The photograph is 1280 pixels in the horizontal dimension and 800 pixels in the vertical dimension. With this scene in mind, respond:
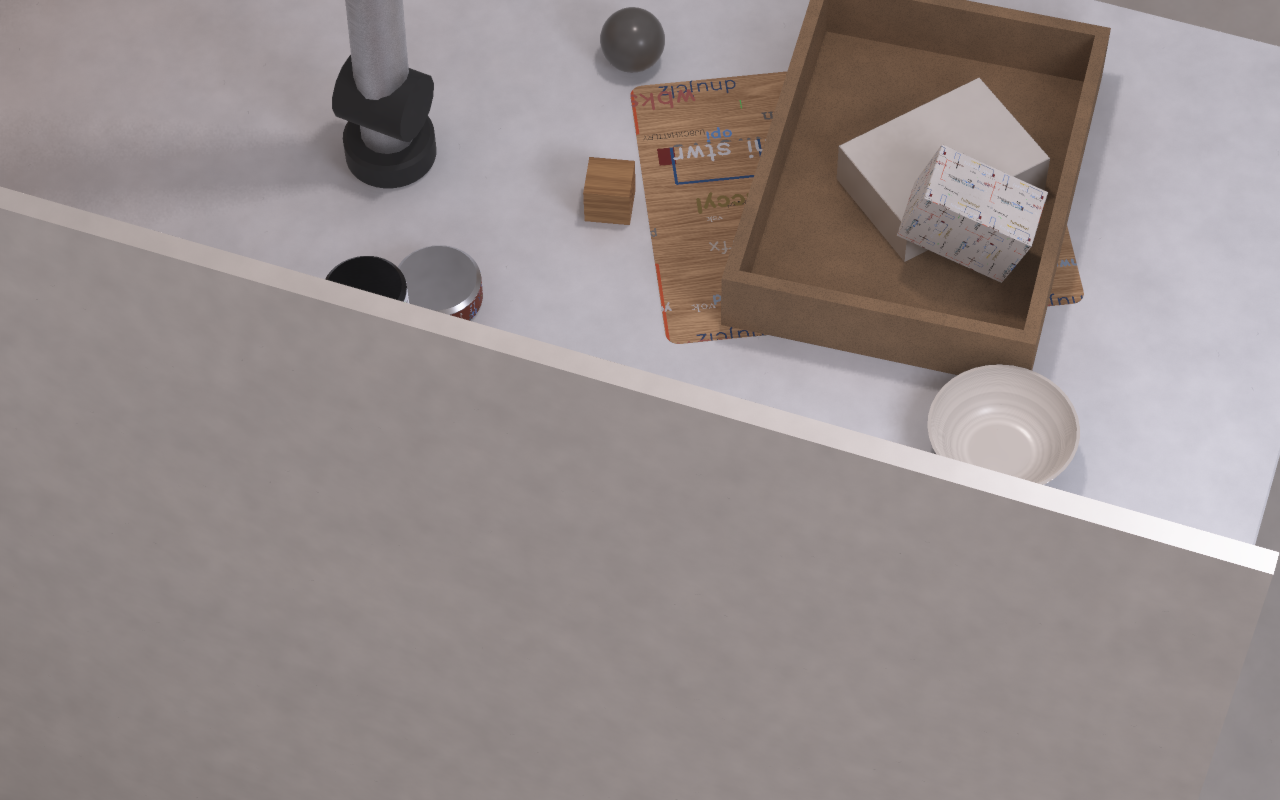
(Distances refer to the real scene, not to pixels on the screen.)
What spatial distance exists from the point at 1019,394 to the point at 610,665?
462 mm

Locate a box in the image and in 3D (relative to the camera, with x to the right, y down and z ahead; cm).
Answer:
[972, 213], at (31.2, -17.5, 268.6)

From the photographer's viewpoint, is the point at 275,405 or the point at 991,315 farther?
the point at 991,315

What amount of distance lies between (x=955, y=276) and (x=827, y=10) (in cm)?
33.7

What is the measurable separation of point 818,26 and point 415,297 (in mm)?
507

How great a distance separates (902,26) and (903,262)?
28.0cm

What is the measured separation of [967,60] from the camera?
2936 millimetres

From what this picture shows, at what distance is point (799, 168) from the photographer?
2.86m

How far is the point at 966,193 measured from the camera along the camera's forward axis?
2.69 metres

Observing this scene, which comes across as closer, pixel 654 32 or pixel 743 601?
pixel 743 601

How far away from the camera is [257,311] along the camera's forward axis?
7.607 ft

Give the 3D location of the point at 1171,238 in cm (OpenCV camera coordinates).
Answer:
(52.2, -15.9, 281.0)

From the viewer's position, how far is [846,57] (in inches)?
115.78

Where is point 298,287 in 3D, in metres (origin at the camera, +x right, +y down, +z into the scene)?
(-0.272, -0.090, 2.278)

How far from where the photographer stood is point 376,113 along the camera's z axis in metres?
2.78

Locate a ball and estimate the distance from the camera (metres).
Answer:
[632, 39], 2.886 metres

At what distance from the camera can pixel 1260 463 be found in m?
2.66

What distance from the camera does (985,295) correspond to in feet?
9.09

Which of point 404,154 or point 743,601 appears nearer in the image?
point 743,601
